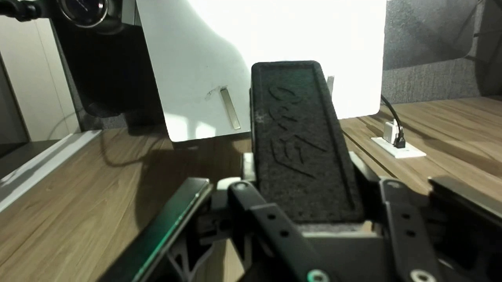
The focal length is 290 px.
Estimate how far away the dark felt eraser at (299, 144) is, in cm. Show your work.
Physical size ≈ 5.0 cm
Edge pixels: (254, 156), (343, 134)
Size in pixels = sqrt((343 - 254)^2 + (156 - 134)^2) = 92 px
Depth = focal length * physical size / size in pixels = 290 * 5.0 / 92 = 15.8 cm
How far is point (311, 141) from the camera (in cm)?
15.2
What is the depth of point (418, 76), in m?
1.147
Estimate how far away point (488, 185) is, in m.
0.610
